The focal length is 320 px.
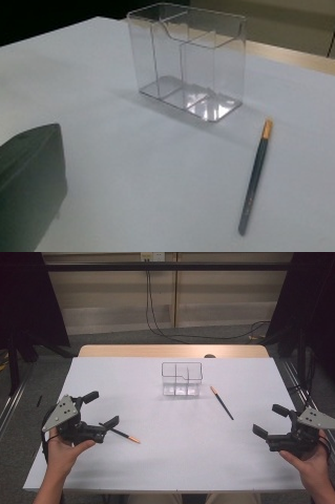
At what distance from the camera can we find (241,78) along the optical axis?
1.153 ft

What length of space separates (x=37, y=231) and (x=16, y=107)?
37.4cm

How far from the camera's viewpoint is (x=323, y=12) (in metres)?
1.383

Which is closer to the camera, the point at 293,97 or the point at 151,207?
the point at 151,207

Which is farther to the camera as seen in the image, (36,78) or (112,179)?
(36,78)

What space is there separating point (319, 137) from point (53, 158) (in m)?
0.286

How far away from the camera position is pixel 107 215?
257mm

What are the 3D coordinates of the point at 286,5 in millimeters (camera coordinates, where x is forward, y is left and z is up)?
(1483, -567, 574)

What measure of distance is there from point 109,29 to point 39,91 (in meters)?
0.262

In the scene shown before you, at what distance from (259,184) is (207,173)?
4.5 centimetres

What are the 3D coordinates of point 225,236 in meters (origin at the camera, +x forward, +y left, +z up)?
(0.229, -0.041, -0.078)

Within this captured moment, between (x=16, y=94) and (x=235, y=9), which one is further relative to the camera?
(x=235, y=9)

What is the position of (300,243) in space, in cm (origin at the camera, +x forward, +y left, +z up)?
(21.7, -9.0, -8.0)

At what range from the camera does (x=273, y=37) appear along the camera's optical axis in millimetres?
1614

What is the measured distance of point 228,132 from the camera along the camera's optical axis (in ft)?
1.090

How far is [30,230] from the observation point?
75 millimetres

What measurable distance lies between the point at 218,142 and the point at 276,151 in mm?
56

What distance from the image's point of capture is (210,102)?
0.333 m

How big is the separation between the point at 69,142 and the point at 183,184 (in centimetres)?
13.7

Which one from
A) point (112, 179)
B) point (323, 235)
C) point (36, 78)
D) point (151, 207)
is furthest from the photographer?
point (36, 78)

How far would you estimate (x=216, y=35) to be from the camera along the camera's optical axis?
1.161 ft

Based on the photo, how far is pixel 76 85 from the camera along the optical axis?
451 millimetres

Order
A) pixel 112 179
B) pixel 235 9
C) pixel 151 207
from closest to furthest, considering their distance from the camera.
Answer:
pixel 151 207 → pixel 112 179 → pixel 235 9
